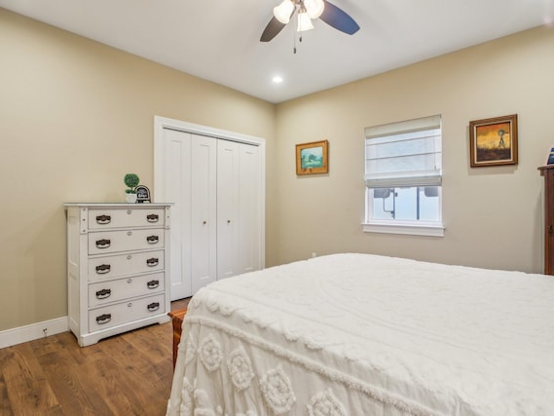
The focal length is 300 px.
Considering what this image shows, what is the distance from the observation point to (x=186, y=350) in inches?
51.8

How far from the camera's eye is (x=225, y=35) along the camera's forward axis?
267 centimetres

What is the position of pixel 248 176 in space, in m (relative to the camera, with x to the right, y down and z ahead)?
(-0.39, -0.43, 4.16)

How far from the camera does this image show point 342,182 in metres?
3.73

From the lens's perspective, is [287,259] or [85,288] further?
[287,259]

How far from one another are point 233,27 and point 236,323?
242cm

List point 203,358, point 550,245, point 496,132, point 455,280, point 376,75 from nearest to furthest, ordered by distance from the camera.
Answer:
point 203,358 < point 455,280 < point 550,245 < point 496,132 < point 376,75

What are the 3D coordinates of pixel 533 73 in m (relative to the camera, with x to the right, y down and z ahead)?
(2.21, -1.16, 2.48)

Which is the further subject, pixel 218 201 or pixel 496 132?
pixel 218 201

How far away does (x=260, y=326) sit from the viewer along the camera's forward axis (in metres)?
1.07

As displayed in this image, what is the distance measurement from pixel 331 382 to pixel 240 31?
2.72 m

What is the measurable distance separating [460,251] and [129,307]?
3.10 m

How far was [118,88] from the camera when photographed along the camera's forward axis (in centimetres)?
298

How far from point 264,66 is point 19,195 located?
2.53 meters

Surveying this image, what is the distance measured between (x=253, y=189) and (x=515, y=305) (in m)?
3.38

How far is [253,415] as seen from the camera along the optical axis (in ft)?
3.25

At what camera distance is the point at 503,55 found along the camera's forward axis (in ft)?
8.55

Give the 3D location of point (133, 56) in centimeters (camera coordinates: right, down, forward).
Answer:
(-144, -153, 307)

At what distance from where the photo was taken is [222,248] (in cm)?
391

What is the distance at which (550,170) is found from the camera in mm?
2135

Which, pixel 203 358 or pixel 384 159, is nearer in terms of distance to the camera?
pixel 203 358

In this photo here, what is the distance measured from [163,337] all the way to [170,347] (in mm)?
220

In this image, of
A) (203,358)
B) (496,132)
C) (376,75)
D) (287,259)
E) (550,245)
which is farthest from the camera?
(287,259)
